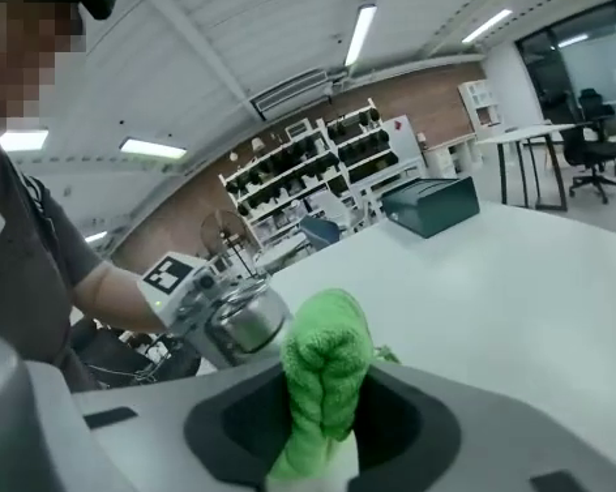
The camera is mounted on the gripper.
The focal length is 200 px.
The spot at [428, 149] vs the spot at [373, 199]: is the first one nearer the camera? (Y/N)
N
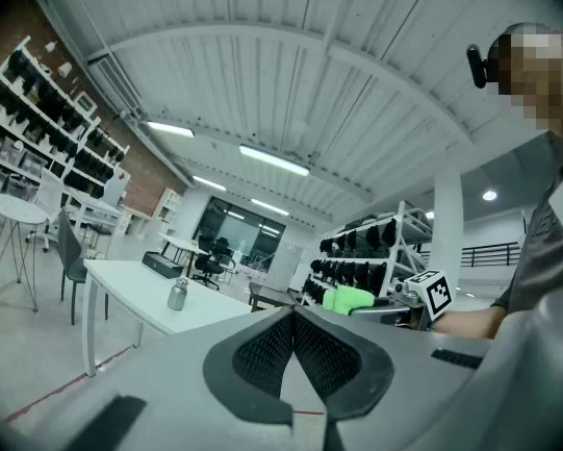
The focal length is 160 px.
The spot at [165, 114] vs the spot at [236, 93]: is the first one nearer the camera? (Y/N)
N
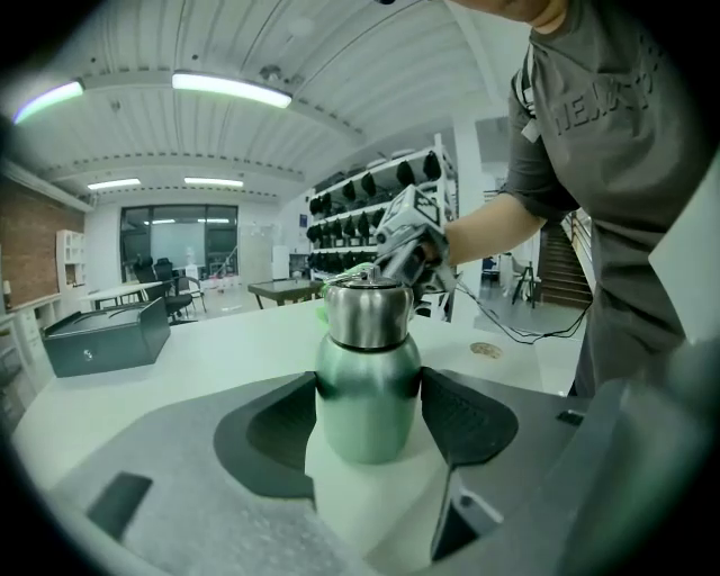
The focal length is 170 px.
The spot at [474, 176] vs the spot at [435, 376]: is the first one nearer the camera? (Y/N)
N
